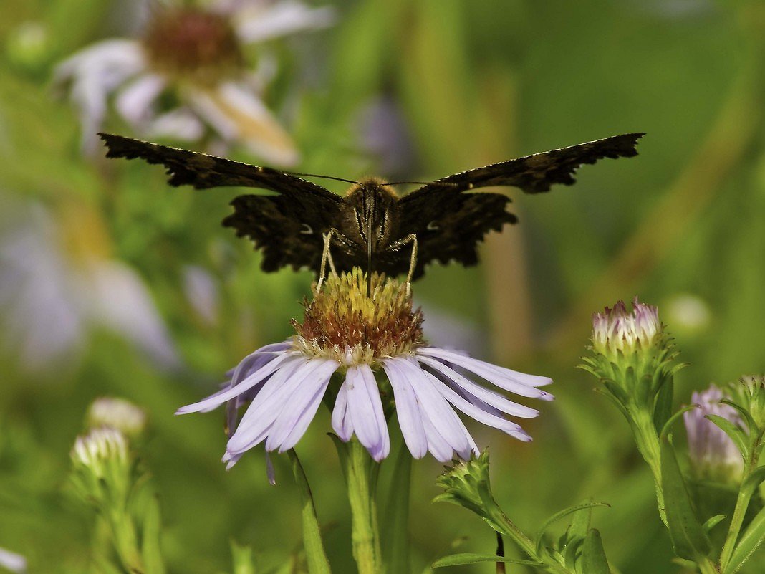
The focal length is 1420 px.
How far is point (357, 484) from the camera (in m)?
0.11
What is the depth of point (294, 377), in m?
0.12
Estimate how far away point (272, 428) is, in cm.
11.2
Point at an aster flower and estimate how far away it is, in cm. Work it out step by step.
Position in the image: (358, 388)
Edges: (183, 406), (548, 382)
Apparent size = √((548 - 183)² + (406 - 382)²) = 366 px
Physical size ≈ 3.1 cm
Depth = focal length × physical size / apparent size = 1420 × 3.1 / 366 = 12.0 cm
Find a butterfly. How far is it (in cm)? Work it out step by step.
Position in the image: (370, 206)
Edges: (106, 156), (634, 152)
Apparent size = √((634 - 106)² + (156 - 152)²) = 528 px
Physical size ≈ 5.1 cm
Depth = focal length × physical size / apparent size = 1420 × 5.1 / 528 = 13.7 cm
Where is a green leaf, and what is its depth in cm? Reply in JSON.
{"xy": [681, 509], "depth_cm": 10.4}
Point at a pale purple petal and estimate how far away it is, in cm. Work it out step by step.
Position in the image: (493, 372)
Edges: (420, 348), (551, 395)
Apparent size = √((551 - 420)² + (395 - 348)²) = 139 px
Physical size ≈ 1.2 cm
Depth = focal length × physical size / apparent size = 1420 × 1.2 / 139 = 12.3 cm
